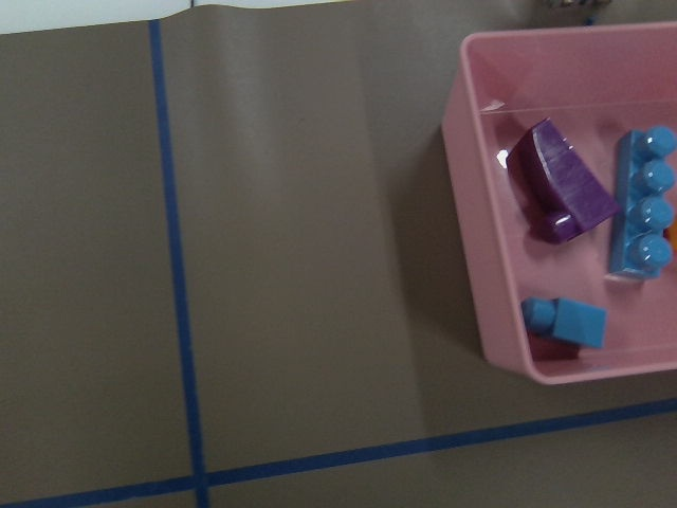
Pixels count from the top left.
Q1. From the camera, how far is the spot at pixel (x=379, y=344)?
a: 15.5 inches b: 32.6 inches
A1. a

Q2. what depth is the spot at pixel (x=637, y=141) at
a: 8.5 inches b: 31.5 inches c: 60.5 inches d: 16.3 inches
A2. d

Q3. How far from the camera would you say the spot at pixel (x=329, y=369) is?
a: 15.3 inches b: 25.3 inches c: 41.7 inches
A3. a

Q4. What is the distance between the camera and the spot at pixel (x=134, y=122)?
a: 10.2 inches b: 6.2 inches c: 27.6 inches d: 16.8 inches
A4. d

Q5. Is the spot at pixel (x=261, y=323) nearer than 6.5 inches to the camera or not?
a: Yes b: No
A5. b

